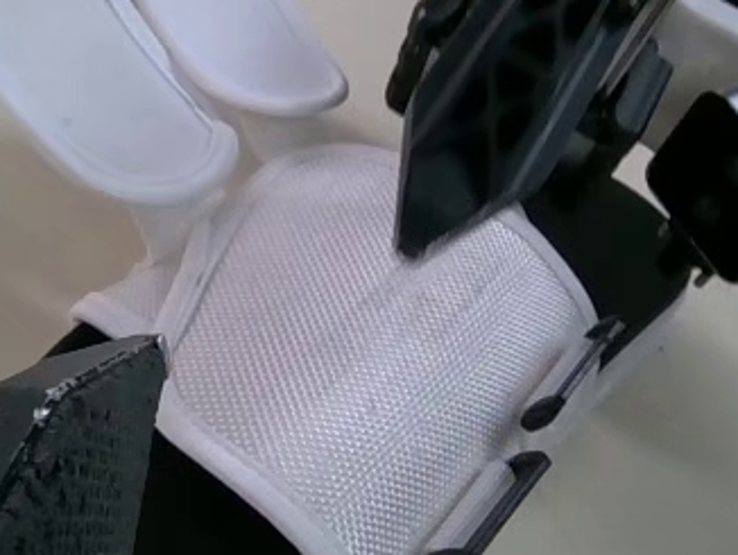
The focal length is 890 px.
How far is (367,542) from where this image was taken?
160 mm

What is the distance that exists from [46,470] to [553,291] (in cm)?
15.6

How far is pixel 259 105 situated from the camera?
0.220 meters

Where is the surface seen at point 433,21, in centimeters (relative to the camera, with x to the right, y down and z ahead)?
(1.6, -6.3, 22.1)

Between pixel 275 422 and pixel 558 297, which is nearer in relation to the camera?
pixel 275 422

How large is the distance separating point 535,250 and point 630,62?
0.049 m

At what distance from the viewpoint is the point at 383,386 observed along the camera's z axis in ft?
0.588

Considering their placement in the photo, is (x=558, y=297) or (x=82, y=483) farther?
(x=558, y=297)

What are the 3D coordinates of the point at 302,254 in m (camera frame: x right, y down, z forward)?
(-0.014, -0.005, 0.198)

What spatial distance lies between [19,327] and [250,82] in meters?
0.086

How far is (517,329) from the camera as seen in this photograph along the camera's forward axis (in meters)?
0.201

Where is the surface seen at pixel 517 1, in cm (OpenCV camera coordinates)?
(2.8, -5.2, 16.9)

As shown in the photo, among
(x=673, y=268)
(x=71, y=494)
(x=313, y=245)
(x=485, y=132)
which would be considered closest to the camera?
(x=71, y=494)

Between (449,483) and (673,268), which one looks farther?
(673,268)

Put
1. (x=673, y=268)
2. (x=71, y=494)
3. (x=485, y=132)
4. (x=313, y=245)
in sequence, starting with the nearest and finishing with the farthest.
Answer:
(x=71, y=494) < (x=485, y=132) < (x=313, y=245) < (x=673, y=268)

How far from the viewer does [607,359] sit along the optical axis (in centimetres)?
25.0

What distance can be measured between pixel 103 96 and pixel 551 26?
9.7cm

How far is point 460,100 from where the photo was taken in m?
0.156

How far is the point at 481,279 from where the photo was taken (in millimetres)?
204

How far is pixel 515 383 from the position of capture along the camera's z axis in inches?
7.72

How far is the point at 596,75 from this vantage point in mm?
172

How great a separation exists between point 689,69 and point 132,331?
0.147 metres

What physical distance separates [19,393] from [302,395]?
0.100 metres
